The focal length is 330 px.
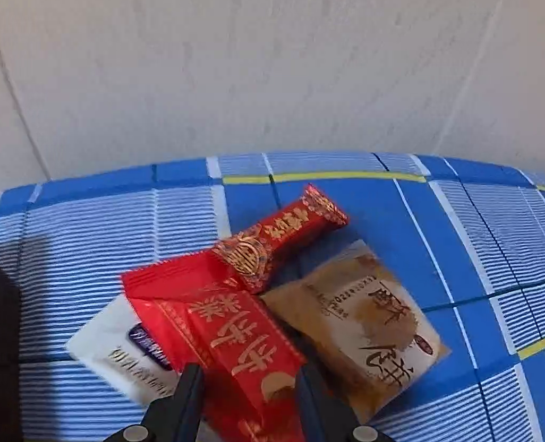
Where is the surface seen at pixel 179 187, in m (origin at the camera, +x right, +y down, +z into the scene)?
(-0.061, -0.024, 0.211)

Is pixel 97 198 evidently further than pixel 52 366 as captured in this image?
Yes

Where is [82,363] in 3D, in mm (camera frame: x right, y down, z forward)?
(-95, 67, 130)

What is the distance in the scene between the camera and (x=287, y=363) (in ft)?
0.384

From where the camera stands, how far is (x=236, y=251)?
170 mm

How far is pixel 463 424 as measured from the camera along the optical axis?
0.427 ft

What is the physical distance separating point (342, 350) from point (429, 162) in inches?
8.35

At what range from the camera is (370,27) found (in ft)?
0.706

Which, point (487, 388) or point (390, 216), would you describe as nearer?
point (487, 388)

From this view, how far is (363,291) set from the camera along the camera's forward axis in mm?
155

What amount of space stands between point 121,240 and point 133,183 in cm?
4.8

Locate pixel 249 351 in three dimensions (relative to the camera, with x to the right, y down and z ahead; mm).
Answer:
(-9, 50, 118)

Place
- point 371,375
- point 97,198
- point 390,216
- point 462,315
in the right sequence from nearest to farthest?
1. point 371,375
2. point 462,315
3. point 97,198
4. point 390,216

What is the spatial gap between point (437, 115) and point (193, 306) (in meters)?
0.301

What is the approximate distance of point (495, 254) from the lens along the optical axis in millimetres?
213

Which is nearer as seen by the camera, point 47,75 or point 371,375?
point 371,375

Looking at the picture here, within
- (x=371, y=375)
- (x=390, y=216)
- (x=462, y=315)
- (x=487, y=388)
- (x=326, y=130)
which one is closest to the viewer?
(x=371, y=375)

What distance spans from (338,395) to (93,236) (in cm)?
16.3

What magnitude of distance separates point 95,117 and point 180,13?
101 mm

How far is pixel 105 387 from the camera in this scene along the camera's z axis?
0.125 metres

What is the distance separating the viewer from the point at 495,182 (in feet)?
0.902

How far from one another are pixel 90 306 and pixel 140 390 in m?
0.060

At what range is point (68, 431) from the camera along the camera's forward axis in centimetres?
10.7
